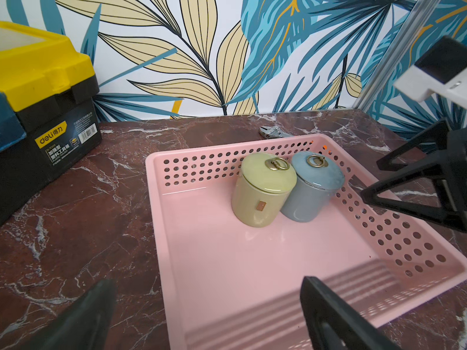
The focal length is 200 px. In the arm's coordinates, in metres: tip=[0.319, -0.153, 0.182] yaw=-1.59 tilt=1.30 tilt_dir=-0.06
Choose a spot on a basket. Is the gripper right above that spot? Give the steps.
Basket: at (230, 257)
Where the gripper would land: (184, 347)
Error right in the image ≈ 0.057 m
Error up in the image ≈ 0.094 m
Image right, in the arm's axes = (cos(yaw), sin(yaw)) = (cos(-1.59), sin(-1.59)) = (-0.019, -1.000)
Image up, in the arm's axes = (-sin(yaw), cos(yaw)) = (1.000, -0.019)
Move = error right × image right + error up × image up = 0.057 × (-0.019, -1.000) + 0.094 × (1.000, -0.019) = (0.093, -0.059) m
Goal = tip + move = (0.319, -0.153) + (0.093, -0.059) = (0.412, -0.212) m
Length of the move = √(0.093² + (-0.059)²) = 0.110 m
Lined up (within 0.02 m)? 0.110 ≥ 0.02, so no
